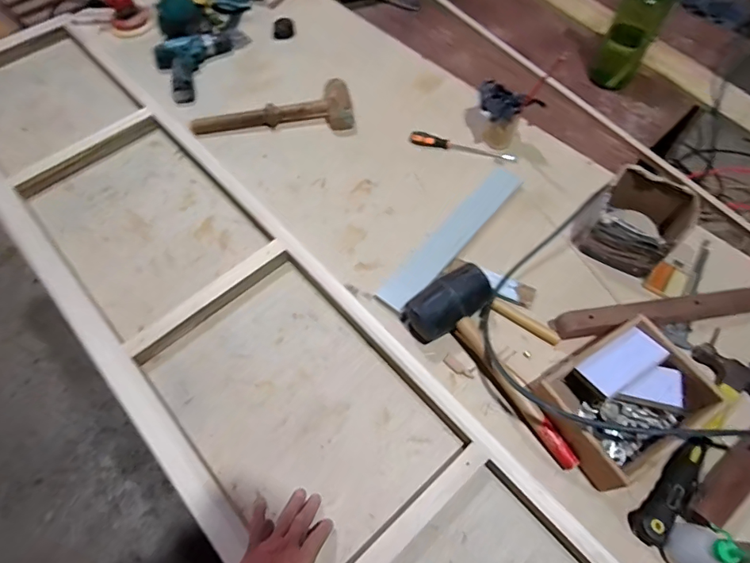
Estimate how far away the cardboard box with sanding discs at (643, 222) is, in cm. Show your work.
Endpoints: (675, 182), (603, 264)
Physical size ≈ 19.9 cm
Apparent size = √((675 - 603)² + (264 - 182)²) = 109 px
Focal length ≈ 450 px
Distance = focal length × physical size / apparent size = 450 × 19.9 / 109 = 82.2 cm
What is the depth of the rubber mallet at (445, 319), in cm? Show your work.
Endpoints: (411, 298), (577, 465)
Physical size ≈ 37.4 cm
Apparent size = √((577 - 411)² + (465 - 298)²) = 235 px
Distance = focal length × physical size / apparent size = 450 × 37.4 / 235 = 71.6 cm
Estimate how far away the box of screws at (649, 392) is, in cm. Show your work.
Endpoints: (585, 477), (710, 378)
Physical size ≈ 23.7 cm
Apparent size = √((710 - 585)² + (477 - 378)²) = 159 px
Distance = focal length × physical size / apparent size = 450 × 23.7 / 159 = 67.1 cm
